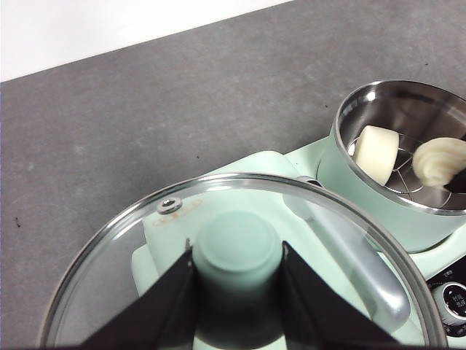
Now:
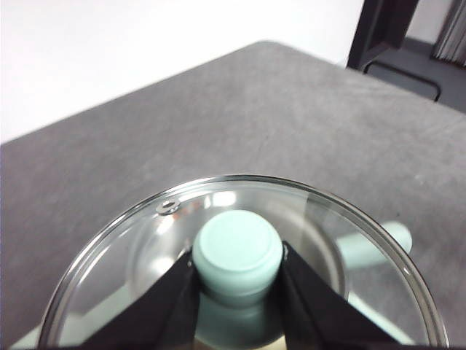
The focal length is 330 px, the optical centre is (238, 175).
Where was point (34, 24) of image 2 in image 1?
out of view
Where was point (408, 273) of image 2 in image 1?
moved
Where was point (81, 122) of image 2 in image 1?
[254, 21]
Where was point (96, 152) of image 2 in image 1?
[267, 49]
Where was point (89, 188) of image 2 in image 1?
[262, 78]
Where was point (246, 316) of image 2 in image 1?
moved
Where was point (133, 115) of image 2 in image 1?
[299, 21]
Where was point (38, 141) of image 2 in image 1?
[221, 31]
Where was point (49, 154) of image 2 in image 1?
[230, 44]
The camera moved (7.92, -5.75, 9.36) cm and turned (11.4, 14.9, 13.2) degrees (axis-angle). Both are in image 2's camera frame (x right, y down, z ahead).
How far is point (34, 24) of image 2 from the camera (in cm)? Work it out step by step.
In image 1: out of view, so can't triangulate
Estimated depth ≈ 48.1 cm
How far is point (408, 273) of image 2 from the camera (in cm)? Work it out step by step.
In image 1: it moved, so can't triangulate
Estimated depth ≈ 15.2 cm
